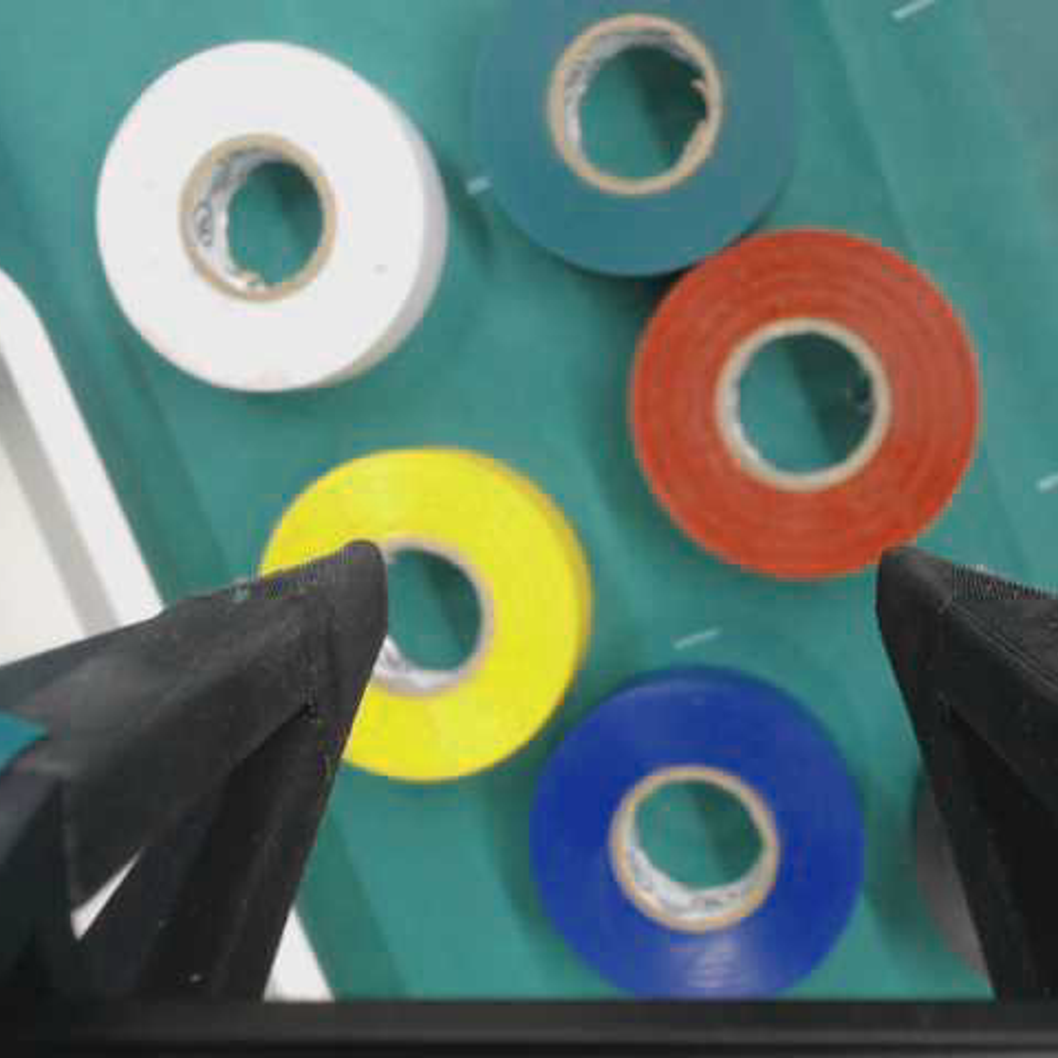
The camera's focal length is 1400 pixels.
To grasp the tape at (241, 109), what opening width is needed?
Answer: 7.9 centimetres.
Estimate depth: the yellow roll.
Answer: 31.5 centimetres.
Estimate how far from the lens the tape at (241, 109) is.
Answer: 31.4 centimetres.
